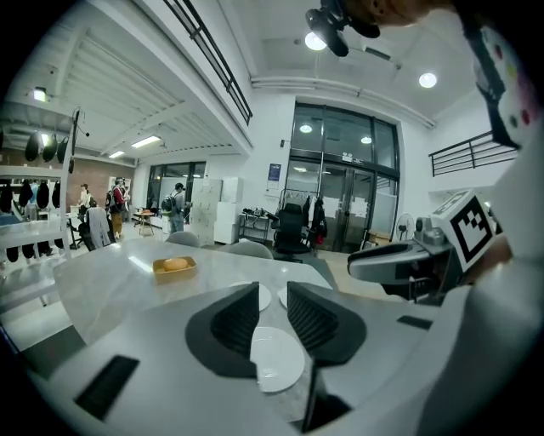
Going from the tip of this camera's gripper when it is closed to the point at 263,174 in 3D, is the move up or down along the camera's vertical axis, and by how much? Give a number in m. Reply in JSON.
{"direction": "up", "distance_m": 1.148}

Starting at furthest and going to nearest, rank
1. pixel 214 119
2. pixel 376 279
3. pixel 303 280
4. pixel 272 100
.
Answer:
pixel 272 100, pixel 214 119, pixel 303 280, pixel 376 279

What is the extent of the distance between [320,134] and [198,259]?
4.087 m

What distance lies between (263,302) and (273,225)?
8.926 feet

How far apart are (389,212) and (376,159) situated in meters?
1.601

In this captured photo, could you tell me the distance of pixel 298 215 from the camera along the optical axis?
2.345m

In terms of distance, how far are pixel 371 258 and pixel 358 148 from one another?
4293mm

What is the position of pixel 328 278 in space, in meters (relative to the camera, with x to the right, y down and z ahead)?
(0.910, 0.976, 1.851)

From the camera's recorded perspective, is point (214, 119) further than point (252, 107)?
No

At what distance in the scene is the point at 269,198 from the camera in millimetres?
3158

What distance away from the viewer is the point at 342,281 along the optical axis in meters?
1.736

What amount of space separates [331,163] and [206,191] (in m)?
3.388

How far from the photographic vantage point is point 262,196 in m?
3.180

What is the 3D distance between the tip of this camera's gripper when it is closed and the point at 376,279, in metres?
0.122

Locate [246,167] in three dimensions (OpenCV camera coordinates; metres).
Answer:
(-0.694, -1.339, 3.213)

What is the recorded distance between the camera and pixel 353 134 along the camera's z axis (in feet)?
9.967

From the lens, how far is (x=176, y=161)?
3560mm

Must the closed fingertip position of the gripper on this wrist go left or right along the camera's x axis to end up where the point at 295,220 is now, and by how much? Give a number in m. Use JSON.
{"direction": "right", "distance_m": 0.419}

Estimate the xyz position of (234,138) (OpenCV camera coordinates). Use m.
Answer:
(-0.783, -1.637, 2.321)

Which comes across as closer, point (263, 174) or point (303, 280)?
point (303, 280)

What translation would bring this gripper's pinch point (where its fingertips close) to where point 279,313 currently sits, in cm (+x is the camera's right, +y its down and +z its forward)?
(1.2, 22.7, 21.0)

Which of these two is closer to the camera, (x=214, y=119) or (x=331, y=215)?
(x=214, y=119)

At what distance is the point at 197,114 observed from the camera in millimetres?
1771

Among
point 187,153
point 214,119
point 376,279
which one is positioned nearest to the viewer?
point 376,279

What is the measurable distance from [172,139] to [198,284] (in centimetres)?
403.2

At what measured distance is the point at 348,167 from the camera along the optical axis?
309.5 centimetres

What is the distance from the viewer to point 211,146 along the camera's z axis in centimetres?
329.2
